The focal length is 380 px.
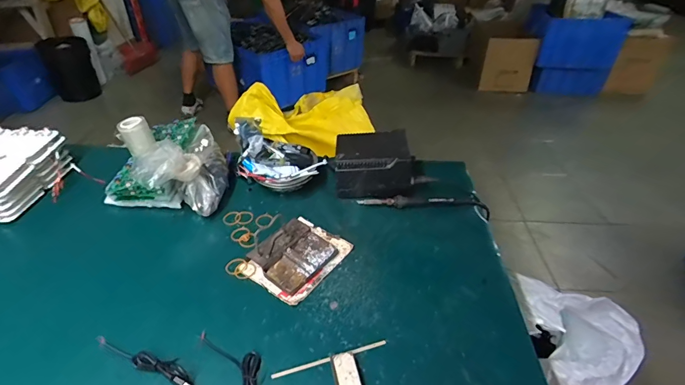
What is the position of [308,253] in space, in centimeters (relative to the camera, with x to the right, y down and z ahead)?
(-5.6, 10.0, 61.5)

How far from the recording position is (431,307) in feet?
1.793

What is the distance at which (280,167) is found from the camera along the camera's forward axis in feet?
2.473

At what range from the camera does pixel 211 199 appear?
674 millimetres

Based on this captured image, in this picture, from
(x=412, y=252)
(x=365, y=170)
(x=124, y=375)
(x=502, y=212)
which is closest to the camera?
(x=124, y=375)

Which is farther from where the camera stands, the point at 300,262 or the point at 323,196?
the point at 323,196

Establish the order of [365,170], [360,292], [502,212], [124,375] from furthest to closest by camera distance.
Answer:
[502,212] → [365,170] → [360,292] → [124,375]

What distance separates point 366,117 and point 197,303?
0.863 metres

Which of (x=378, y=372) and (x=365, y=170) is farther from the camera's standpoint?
(x=365, y=170)

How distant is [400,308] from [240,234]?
0.301 meters

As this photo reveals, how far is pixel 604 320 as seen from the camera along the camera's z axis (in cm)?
76.8

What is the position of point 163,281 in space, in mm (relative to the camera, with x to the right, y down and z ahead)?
(-269, 135, 565)

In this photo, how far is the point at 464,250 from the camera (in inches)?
24.71

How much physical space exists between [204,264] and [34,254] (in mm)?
285

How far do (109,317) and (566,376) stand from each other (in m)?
0.779

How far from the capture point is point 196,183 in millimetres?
674

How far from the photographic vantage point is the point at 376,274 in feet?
1.939

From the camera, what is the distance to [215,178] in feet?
2.315

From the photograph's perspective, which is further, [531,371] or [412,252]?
[412,252]

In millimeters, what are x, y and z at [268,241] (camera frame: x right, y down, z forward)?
(-121, 79, 611)

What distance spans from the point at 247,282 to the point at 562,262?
1.488m

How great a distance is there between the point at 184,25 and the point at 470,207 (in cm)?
213.9

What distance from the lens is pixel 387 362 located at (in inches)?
18.89
